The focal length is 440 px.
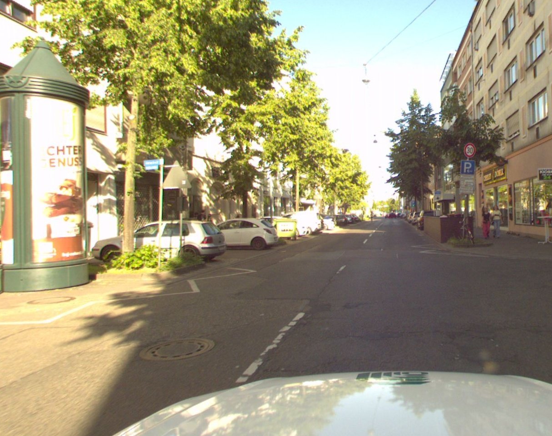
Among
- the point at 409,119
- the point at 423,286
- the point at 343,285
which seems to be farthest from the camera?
the point at 409,119

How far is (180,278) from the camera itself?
12.5 metres

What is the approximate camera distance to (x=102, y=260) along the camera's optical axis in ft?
52.0

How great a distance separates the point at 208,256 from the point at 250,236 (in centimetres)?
562

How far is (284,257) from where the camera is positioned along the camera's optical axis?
17786mm

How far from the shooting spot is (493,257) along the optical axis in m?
14.0

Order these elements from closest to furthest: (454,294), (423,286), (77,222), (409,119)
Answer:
1. (454,294)
2. (423,286)
3. (77,222)
4. (409,119)

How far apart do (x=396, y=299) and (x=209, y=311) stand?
316 centimetres

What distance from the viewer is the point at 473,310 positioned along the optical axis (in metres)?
6.36

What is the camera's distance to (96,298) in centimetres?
983

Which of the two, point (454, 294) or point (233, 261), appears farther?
point (233, 261)

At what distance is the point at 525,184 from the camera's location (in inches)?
776

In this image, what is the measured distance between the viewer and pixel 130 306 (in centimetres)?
885

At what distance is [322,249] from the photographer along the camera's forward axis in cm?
2059

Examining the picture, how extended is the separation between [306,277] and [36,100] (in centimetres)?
682

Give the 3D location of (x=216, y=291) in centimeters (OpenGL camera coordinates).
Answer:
(-110, -150, -988)

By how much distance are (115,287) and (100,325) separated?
4218 millimetres

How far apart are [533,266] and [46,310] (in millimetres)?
10942

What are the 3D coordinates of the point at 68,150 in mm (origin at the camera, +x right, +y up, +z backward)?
(-4259, 1464, -10934)

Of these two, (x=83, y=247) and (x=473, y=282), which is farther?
(x=83, y=247)

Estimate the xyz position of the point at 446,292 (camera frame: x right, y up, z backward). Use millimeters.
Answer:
(3255, -1420, -7953)

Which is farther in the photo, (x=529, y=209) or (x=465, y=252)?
(x=529, y=209)

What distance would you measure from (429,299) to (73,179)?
26.8 ft
